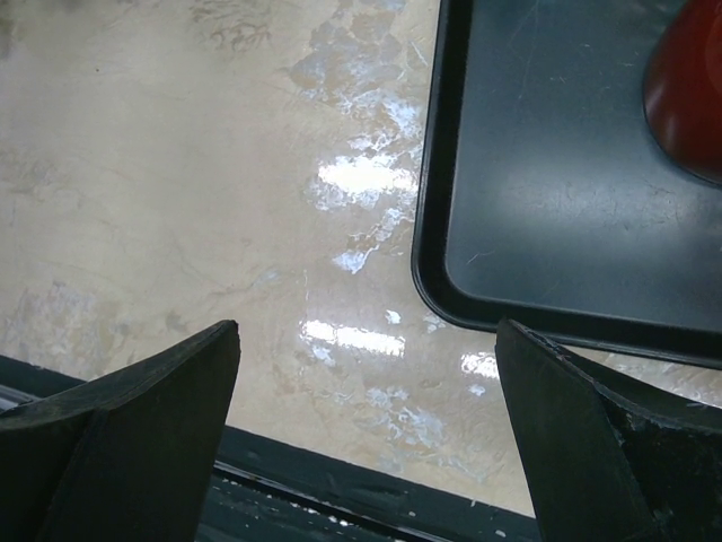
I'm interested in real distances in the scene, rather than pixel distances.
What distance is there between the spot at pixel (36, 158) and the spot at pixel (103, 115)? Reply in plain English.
9.0 centimetres
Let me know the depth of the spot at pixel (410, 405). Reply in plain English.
Looks like 29.3 centimetres.
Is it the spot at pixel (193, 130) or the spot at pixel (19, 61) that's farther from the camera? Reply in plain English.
the spot at pixel (19, 61)
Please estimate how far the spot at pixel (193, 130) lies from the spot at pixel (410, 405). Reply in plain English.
Looks like 26.2 centimetres.
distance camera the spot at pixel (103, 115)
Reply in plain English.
37.3 centimetres or so.
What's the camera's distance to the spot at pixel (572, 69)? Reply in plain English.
Somewhere near 25.2 centimetres.
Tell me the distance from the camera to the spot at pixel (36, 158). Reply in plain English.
Roughly 40.3 centimetres.
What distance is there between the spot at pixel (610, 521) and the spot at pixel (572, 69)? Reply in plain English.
Roughly 24.9 centimetres.
